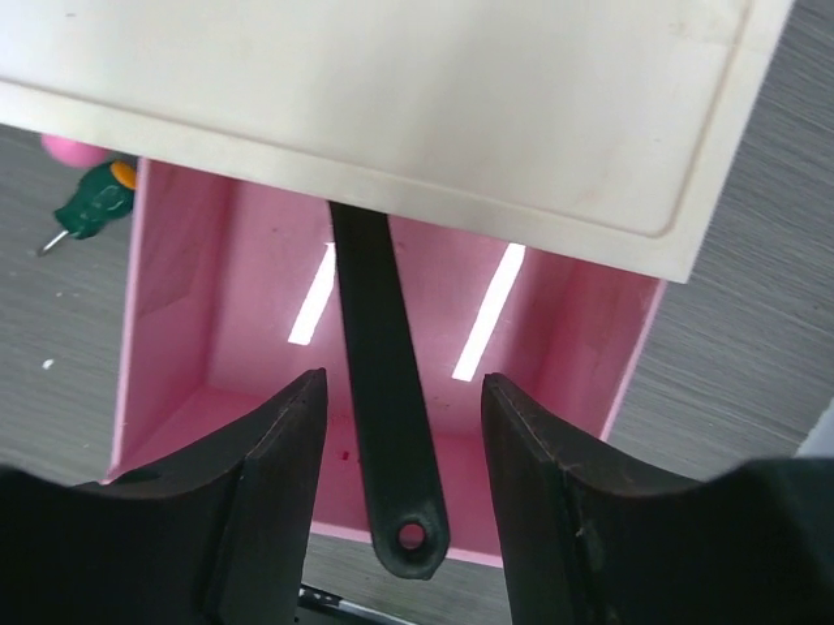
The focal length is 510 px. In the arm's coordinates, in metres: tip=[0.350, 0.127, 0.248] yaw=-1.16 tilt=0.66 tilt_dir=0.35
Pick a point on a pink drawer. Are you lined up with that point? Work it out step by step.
Pink drawer: pixel (232, 311)
Where the gripper would land if lowered vertically: (401, 363)
Offset right in the picture ≈ -0.071 m
Offset up in the picture ≈ 0.006 m
Picture right, in the arm's axes = (cos(yaw), sin(yaw)) = (cos(-1.16), sin(-1.16)) = (0.399, -0.917)
Picture up, in the arm's axes = (-sin(yaw), cos(yaw)) = (0.917, 0.399)
Move = offset right × picture right + offset up × picture up = -0.071 × (0.399, -0.917) + 0.006 × (0.917, 0.399) = (-0.023, 0.068) m
Target = tip + move = (0.350, 0.127) + (-0.023, 0.068) = (0.327, 0.195) m
Distance to move = √((-0.023)² + 0.068²) = 0.072 m
Lined up (within 0.02 m)? 0.072 ≥ 0.02, so no
